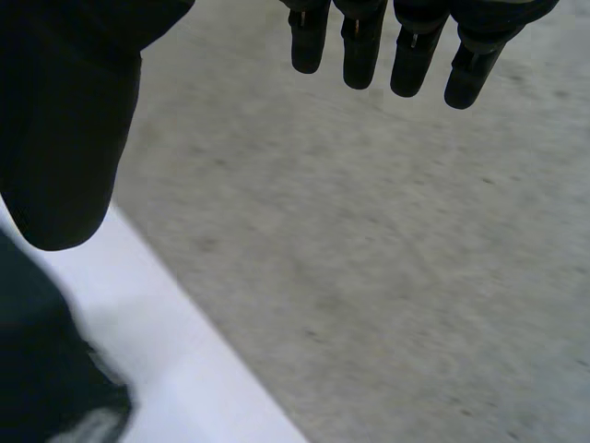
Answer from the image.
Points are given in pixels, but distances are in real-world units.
- Distance (the point at (x=180, y=23), the point at (x=185, y=19)): 10 millimetres
- the point at (x=159, y=418) depth estimate: 323 millimetres
- lens-to-point at (x=437, y=218) distance: 520 millimetres
- measured depth of the point at (x=560, y=173): 506 millimetres
- depth at the point at (x=392, y=376): 533 millimetres
- depth reading for the point at (x=126, y=238): 509 millimetres
